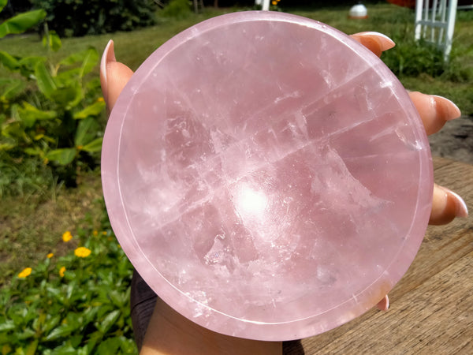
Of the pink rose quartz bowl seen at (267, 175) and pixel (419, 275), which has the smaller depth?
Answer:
The pink rose quartz bowl seen at (267, 175)
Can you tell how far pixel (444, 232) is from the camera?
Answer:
0.360 meters
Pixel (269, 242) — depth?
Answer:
0.266 meters
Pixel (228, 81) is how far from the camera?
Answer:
0.269 meters
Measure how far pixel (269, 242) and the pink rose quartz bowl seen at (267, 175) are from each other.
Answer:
0.030 meters
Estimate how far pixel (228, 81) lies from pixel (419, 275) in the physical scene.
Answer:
0.153 meters
